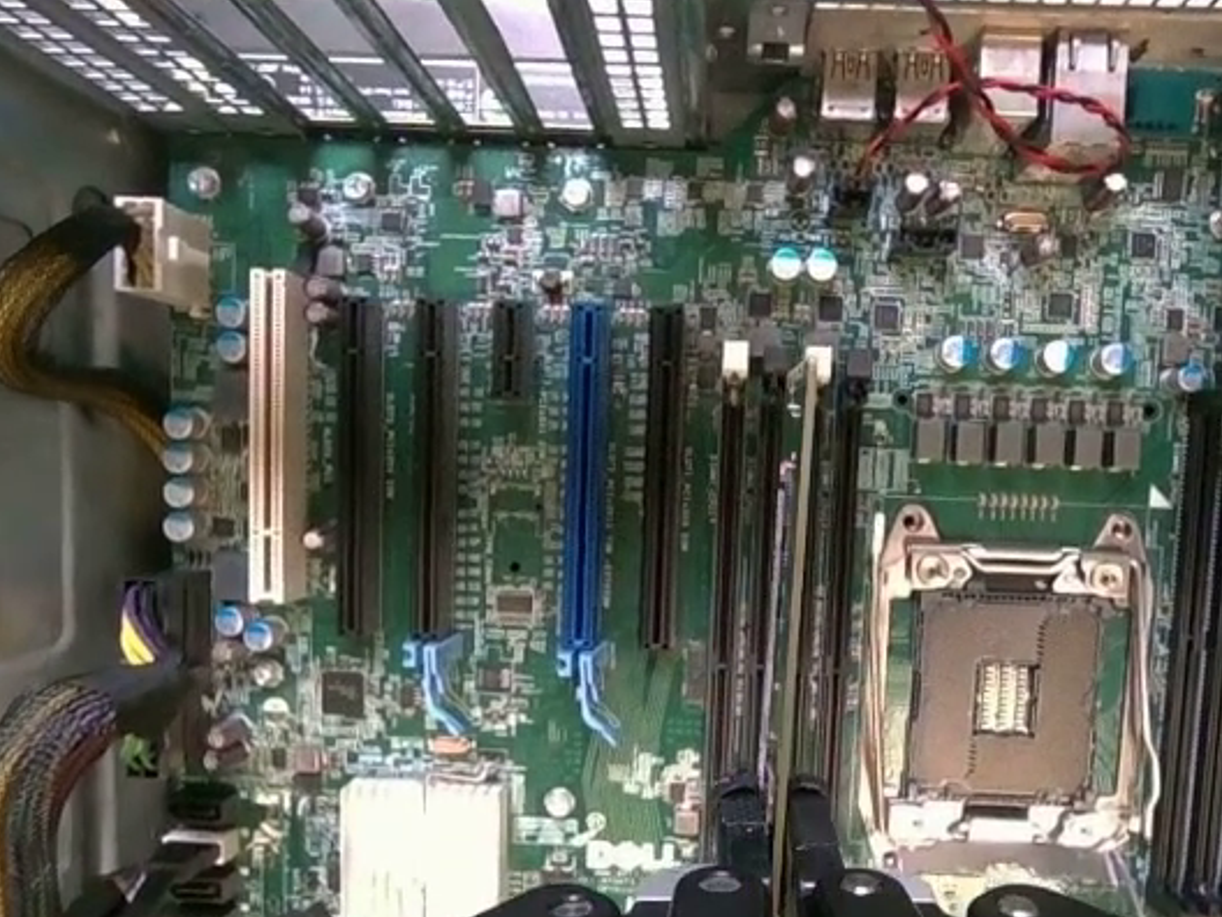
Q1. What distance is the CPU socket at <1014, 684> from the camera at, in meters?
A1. around 0.247 meters

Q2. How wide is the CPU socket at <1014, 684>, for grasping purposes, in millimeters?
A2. around 76 millimeters

